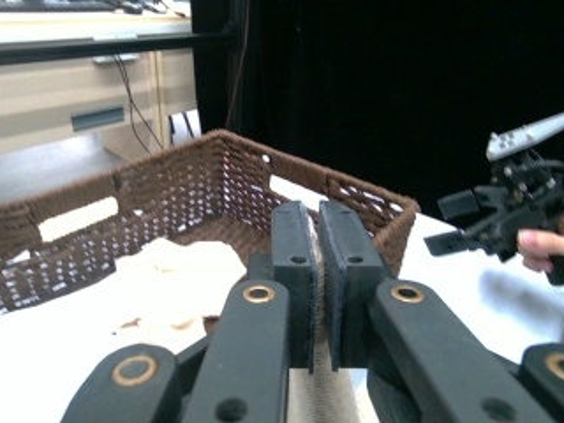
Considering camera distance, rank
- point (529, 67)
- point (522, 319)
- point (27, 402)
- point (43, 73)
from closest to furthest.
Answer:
point (27, 402) → point (522, 319) → point (529, 67) → point (43, 73)

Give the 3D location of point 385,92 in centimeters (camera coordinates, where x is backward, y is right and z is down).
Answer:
(-137.3, 36.7, -42.5)

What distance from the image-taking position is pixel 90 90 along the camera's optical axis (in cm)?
148.5

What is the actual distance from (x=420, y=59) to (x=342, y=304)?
133.9 centimetres

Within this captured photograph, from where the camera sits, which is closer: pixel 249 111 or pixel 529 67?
pixel 529 67

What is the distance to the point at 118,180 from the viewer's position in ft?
1.274

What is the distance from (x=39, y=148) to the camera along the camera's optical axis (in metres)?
2.114

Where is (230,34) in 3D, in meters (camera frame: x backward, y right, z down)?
(-1.470, -0.202, -0.685)

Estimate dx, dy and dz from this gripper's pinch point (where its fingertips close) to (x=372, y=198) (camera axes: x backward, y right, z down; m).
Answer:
(-0.264, 0.082, -0.020)

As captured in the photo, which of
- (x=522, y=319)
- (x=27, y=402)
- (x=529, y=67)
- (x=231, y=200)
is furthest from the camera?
(x=529, y=67)

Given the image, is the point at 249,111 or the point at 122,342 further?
the point at 249,111

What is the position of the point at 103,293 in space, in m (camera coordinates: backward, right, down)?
(-0.367, -0.175, 0.080)

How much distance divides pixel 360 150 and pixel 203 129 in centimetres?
74.0

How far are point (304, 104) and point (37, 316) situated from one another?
1482mm

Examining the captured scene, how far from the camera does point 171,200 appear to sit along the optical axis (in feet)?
1.469

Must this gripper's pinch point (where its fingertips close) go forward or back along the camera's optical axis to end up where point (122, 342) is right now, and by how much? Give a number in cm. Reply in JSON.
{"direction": "forward", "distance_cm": 20.1}

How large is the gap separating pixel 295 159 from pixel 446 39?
3.284 ft

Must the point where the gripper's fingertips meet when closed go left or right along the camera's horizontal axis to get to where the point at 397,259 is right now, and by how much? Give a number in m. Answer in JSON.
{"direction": "right", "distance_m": 0.099}

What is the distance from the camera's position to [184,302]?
14.13 inches

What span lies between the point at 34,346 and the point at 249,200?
0.273m

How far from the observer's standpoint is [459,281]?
0.450 metres

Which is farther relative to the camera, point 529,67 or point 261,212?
point 529,67

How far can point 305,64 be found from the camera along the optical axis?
1584 mm

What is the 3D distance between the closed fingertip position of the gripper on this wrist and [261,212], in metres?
0.364

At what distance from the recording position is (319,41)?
4.920 ft

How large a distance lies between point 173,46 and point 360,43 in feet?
2.173

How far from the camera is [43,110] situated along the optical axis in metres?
1.384
